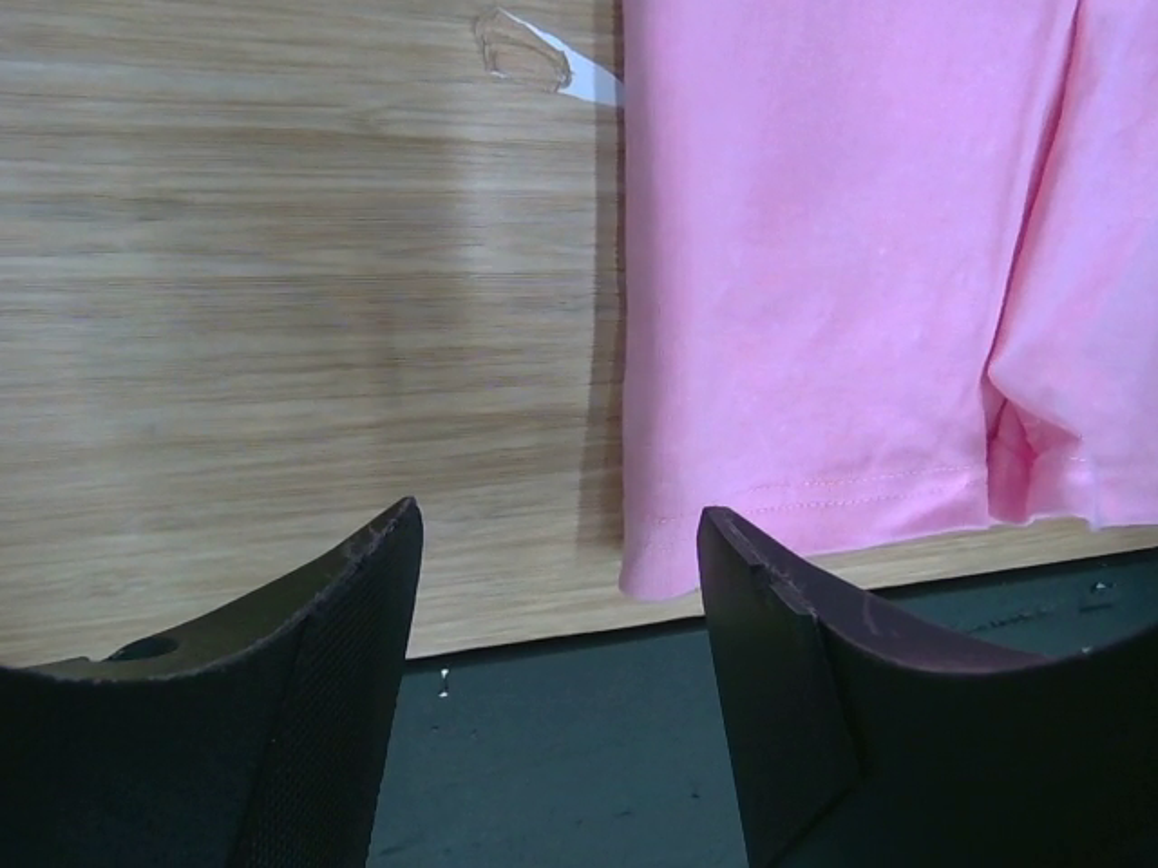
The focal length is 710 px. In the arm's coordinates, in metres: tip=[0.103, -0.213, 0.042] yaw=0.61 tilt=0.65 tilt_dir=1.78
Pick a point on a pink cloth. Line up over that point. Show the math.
Pink cloth: at (894, 199)
Going straight down, the gripper lands at: (528, 474)
Offset right in the picture ≈ 0.099 m
Offset up in the picture ≈ 0.068 m
Picture right, in the arm's axes = (cos(yaw), sin(yaw)) = (cos(0.61), sin(0.61)) = (0.820, 0.573)
Picture up, in the arm's axes = (-sin(yaw), cos(yaw)) = (-0.573, 0.820)
Move = offset right * picture right + offset up * picture up = 0.099 * (0.820, 0.573) + 0.068 * (-0.573, 0.820) = (0.042, 0.112) m
New position = tip + move = (0.103, -0.213) + (0.042, 0.112) = (0.145, -0.101) m
Distance to move = sqrt(0.042^2 + 0.112^2) = 0.120 m
Lined up already (within 0.02 m)? 0.120 >= 0.02, so no
